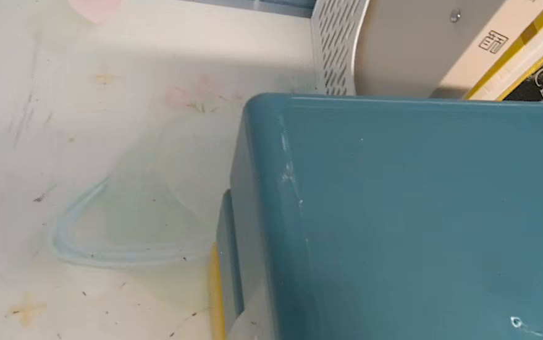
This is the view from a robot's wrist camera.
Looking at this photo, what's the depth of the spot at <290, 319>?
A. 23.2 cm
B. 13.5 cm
B

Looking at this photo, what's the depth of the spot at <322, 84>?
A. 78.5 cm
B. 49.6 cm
B

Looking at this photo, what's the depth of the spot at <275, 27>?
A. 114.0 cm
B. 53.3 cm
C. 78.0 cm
B

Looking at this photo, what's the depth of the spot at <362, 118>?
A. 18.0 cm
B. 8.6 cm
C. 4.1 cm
A

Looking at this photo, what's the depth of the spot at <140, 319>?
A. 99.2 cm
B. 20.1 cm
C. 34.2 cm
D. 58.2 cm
C

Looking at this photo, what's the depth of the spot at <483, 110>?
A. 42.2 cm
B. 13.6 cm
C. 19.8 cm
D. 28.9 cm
C

